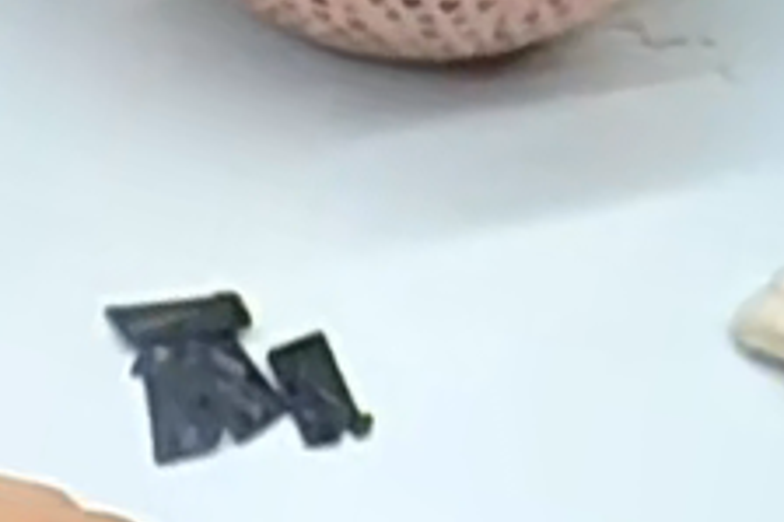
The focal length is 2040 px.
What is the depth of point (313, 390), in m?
0.493
